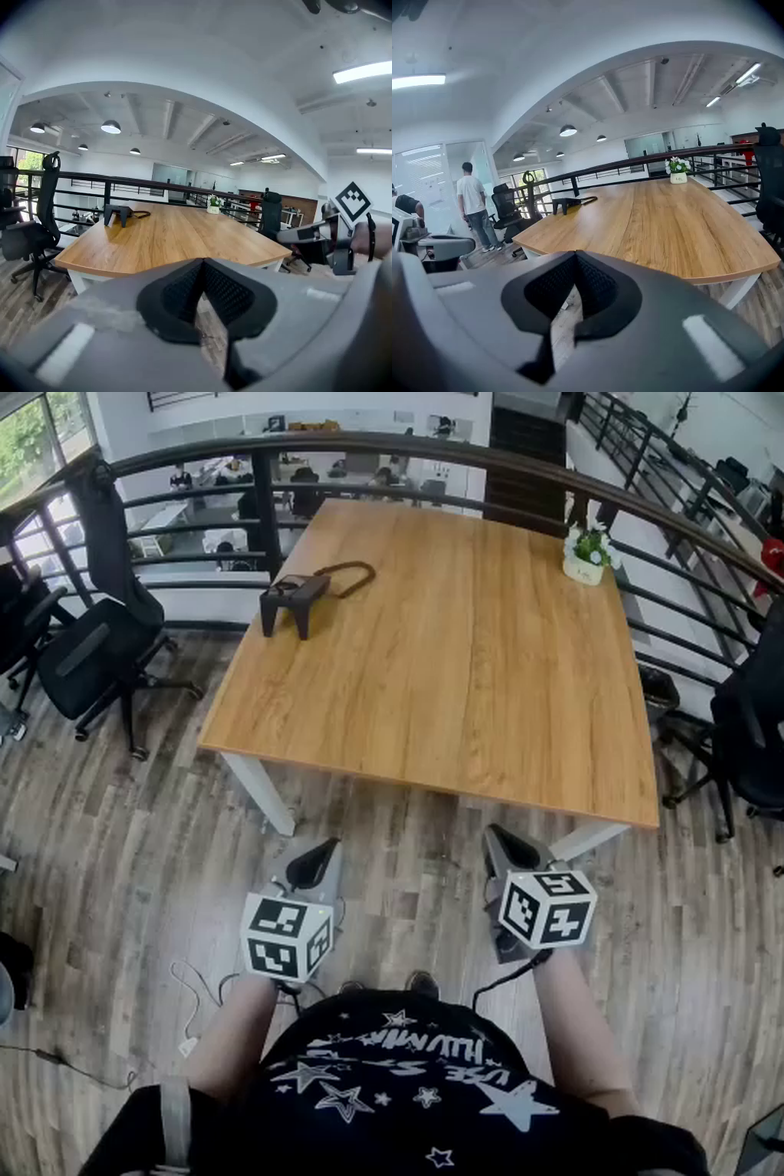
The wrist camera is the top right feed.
<question>The surface at column 625, row 240 is how far from the camera? I need it in meters.</question>
<answer>0.37 meters.</answer>
<question>For this image, determine the depth of the surface at column 513, row 138. I need it in meters.</question>
<answer>4.23 meters.</answer>
<question>Taking the surface at column 605, row 97 as the reference, how far behind it is the surface at column 502, row 159 in depth? I need it in meters.</question>
<answer>0.67 meters.</answer>
<question>What's the spatial distance between the surface at column 513, row 138 and the surface at column 581, row 88? I need it in meters.</question>
<answer>3.52 meters.</answer>
<question>From the camera, how far is the surface at column 528, row 239? I need it in meters.</question>
<answer>0.50 meters.</answer>
